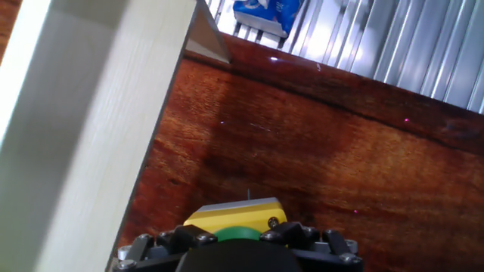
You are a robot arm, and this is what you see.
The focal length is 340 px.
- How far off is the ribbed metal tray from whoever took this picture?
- 0.565m
